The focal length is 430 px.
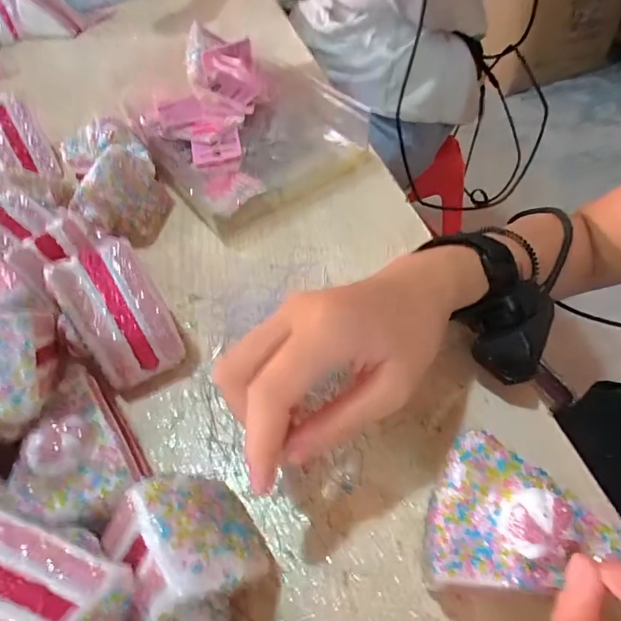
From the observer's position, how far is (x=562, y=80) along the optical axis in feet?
5.010

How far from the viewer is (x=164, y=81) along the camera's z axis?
0.606 metres

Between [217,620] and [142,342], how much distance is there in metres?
0.156

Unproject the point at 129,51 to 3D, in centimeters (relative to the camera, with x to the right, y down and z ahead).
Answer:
(-27.1, -38.6, 65.5)

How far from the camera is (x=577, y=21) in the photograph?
1.349 m

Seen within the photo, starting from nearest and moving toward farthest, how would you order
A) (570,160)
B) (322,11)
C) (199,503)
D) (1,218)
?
(199,503)
(1,218)
(322,11)
(570,160)

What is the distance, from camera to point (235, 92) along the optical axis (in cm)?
44.0

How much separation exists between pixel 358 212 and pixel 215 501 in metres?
0.258

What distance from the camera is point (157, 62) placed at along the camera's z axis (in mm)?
621

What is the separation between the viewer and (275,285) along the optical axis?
333mm

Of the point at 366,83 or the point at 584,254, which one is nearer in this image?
the point at 584,254

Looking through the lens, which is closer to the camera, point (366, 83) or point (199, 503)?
point (199, 503)

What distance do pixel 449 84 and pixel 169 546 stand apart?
0.708m

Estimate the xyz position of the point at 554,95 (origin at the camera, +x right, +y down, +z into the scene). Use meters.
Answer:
(0.863, -0.761, 1.559)

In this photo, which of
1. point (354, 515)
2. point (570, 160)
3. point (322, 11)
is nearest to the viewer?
point (354, 515)

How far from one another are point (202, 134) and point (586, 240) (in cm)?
34.0

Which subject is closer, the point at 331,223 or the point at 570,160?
the point at 331,223

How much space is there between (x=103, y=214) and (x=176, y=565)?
283 millimetres

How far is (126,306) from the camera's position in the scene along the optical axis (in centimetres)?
25.9

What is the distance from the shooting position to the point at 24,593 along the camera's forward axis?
14.7 centimetres

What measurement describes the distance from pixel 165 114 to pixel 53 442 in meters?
0.338

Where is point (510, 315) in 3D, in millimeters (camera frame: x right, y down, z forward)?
(112, 3, 244)

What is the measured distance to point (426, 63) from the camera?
60.2 centimetres
